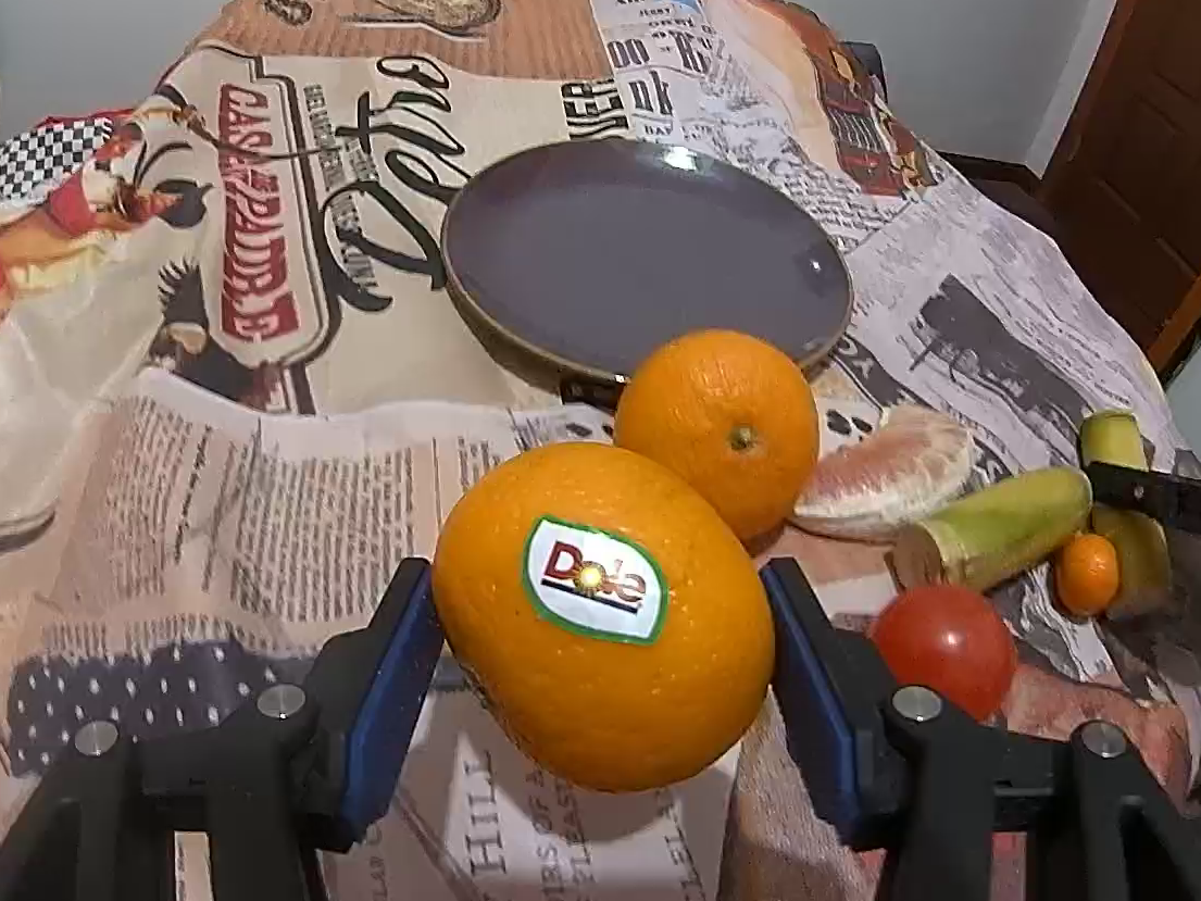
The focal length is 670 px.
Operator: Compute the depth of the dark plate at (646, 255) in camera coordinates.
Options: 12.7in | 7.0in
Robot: 12.7in
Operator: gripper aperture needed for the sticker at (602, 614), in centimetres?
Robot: 1.4cm
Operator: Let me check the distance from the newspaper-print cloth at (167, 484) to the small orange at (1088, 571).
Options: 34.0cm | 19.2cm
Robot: 34.0cm
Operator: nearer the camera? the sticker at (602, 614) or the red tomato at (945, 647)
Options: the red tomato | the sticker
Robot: the sticker
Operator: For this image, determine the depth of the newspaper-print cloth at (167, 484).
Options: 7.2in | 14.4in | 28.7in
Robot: 7.2in
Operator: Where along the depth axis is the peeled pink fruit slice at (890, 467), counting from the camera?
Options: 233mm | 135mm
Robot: 233mm
